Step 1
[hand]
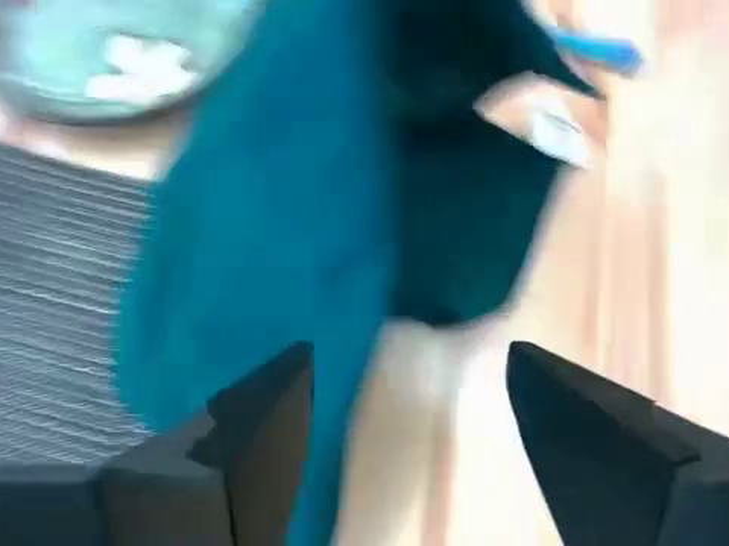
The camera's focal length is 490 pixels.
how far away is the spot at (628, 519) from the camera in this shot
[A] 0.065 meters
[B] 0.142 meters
A

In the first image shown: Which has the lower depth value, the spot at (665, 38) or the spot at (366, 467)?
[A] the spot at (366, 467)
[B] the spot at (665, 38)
A

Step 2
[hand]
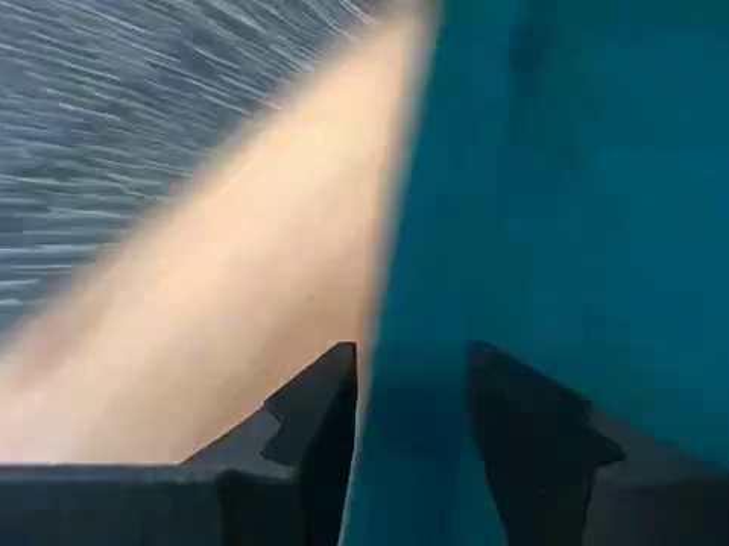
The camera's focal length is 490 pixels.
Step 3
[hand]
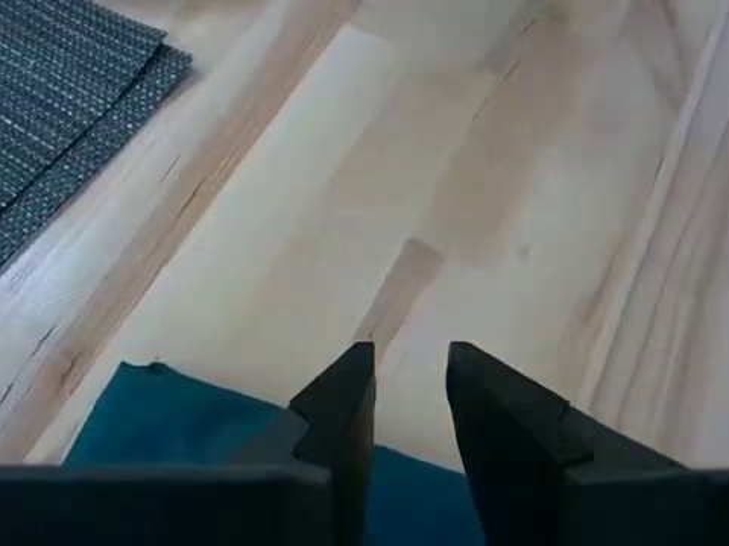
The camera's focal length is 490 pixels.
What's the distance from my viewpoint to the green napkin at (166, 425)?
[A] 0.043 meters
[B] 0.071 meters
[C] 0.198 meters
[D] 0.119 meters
C

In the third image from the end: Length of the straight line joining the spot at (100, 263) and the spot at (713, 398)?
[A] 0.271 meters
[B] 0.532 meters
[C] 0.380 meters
C

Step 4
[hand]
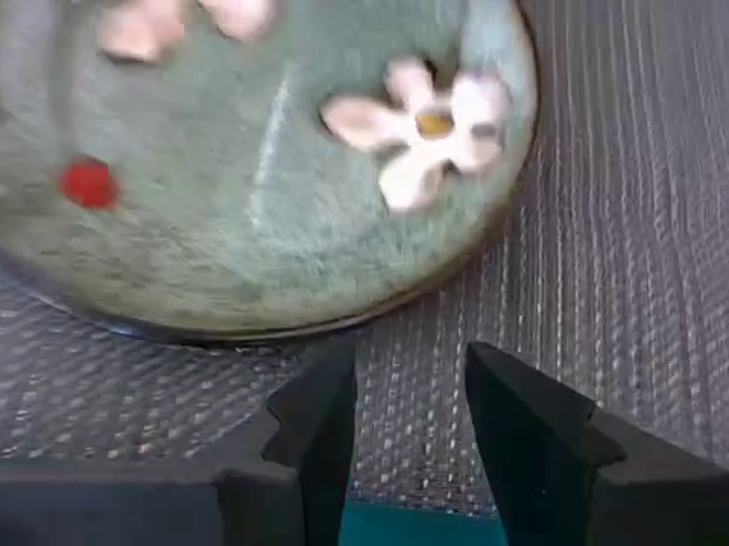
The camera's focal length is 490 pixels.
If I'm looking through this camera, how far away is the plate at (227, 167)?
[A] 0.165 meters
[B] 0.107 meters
A

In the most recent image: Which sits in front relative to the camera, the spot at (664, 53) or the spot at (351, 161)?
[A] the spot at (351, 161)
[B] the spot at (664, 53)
A

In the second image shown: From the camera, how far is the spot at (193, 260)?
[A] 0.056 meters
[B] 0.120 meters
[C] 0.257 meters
B

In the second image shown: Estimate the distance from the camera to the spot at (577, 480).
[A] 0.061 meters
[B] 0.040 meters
A

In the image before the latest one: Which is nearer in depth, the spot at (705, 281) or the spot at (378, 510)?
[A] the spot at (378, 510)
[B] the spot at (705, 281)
A

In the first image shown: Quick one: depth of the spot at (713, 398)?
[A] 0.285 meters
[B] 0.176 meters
A

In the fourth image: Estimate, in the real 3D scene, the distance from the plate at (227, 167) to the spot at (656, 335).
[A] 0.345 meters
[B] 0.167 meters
B

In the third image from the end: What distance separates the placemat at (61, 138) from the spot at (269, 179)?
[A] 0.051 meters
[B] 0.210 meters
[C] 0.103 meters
A

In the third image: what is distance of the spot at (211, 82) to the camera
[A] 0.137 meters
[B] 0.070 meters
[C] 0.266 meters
C

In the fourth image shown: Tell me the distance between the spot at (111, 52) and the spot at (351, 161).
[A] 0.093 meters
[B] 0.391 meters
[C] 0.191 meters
A

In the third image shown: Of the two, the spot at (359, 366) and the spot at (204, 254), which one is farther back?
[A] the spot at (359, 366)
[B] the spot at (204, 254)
B

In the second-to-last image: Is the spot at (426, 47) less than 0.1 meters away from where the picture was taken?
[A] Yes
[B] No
B

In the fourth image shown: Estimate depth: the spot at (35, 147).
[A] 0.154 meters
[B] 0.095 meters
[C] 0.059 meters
A

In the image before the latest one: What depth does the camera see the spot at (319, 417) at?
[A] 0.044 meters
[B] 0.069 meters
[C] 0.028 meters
B

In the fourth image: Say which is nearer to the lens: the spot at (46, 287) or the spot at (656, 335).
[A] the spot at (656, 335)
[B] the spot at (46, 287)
B

